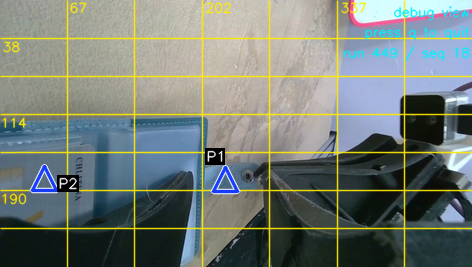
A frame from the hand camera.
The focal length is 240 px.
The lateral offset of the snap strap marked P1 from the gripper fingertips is 0.4 cm left.
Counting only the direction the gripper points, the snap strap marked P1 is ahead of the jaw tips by 3.1 cm.
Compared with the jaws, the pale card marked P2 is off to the left.
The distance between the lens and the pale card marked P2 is 8.3 cm.
